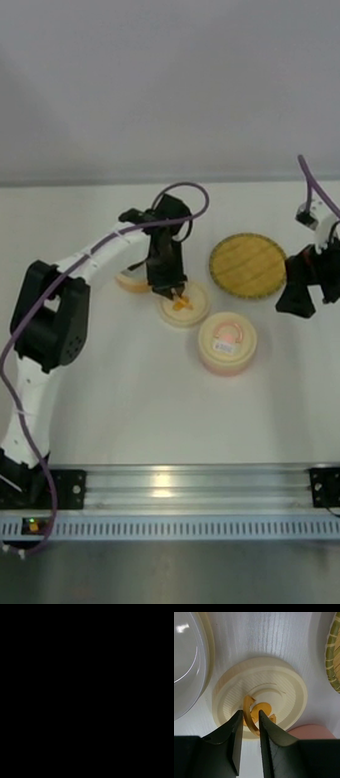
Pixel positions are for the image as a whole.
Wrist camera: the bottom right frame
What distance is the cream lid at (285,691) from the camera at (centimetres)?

15.6

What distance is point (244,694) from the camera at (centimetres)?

14.3

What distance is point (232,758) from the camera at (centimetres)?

6.4

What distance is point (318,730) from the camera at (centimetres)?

21.7

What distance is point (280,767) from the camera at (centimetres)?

4.6

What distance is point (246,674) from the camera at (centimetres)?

13.0

